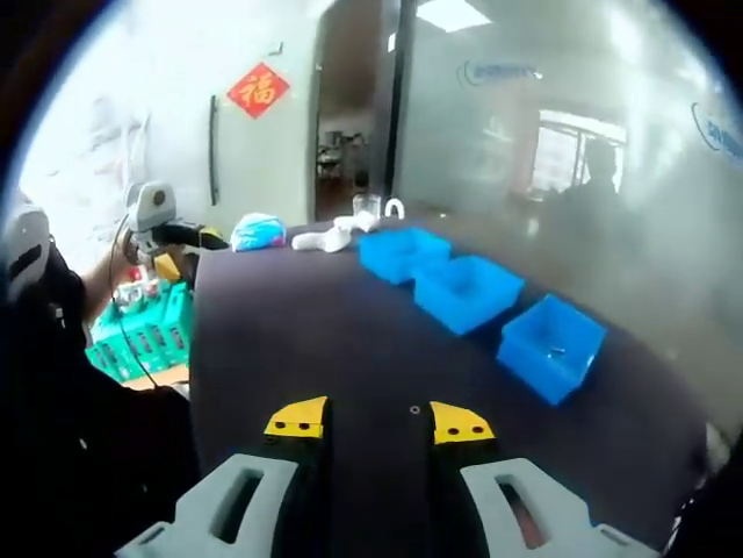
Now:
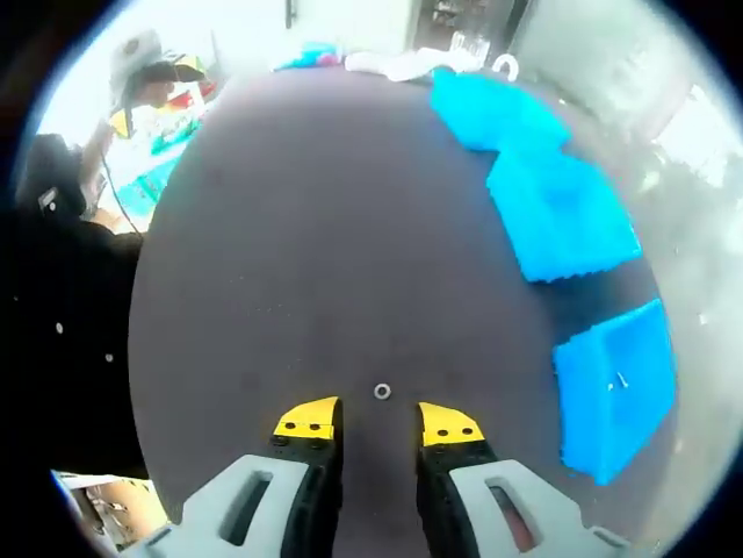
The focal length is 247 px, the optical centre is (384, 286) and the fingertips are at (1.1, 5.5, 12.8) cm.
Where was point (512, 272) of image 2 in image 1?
[449, 337]
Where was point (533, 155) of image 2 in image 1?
[435, 269]
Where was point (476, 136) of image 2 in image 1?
[397, 274]
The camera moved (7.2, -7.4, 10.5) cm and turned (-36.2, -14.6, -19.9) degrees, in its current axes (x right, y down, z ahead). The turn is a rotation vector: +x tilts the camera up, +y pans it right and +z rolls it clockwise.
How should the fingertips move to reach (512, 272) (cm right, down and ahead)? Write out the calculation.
In image 1: (449, 337)
Lens distortion: too large to triangulate
Depth by eye ≈ 17.7 cm
Right of the camera ≈ 10.1 cm
Down from the camera ≈ -1.1 cm
From the fingertips = (right, down, depth) - fingertips = (10.1, -1.1, 17.7) - (1.1, 5.5, 12.8) = (9.0, -6.6, 4.9) cm
Would closing now pinch that exact spot? no
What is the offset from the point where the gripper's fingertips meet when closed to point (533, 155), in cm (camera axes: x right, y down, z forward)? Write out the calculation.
In image 1: (435, 269)
Lens distortion: too large to triangulate
Depth by eye ≈ 17.3 cm
Right of the camera ≈ 13.7 cm
Down from the camera ≈ -12.2 cm
From the fingertips = (right, down, depth) - fingertips = (13.7, -12.2, 17.3) - (1.1, 5.5, 12.8) = (12.6, -17.7, 4.5) cm
Would closing now pinch that exact spot? no
